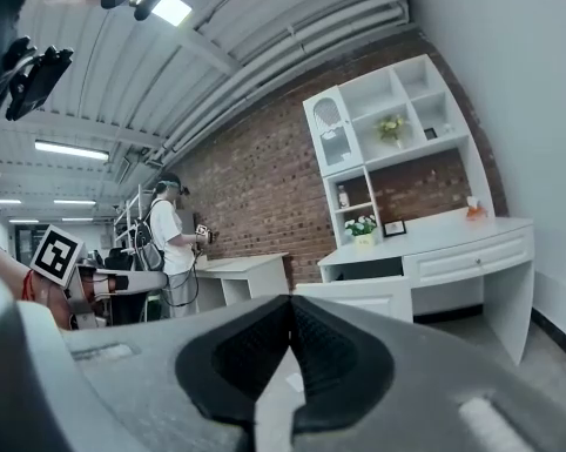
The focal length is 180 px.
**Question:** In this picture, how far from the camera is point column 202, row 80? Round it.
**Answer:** 1.7 m

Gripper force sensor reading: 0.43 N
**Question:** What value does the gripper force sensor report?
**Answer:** 0.43 N

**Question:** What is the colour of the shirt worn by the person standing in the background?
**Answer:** The person's shirt is white.

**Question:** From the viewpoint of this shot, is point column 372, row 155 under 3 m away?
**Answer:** yes

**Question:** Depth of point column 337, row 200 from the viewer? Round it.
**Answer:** 1.3 m

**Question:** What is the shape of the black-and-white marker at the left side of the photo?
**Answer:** Approximately square.

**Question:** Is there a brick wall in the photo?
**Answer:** Yes, there is a brick wall in the photo.

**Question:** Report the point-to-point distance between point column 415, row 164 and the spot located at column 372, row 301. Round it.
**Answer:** 1.1 m

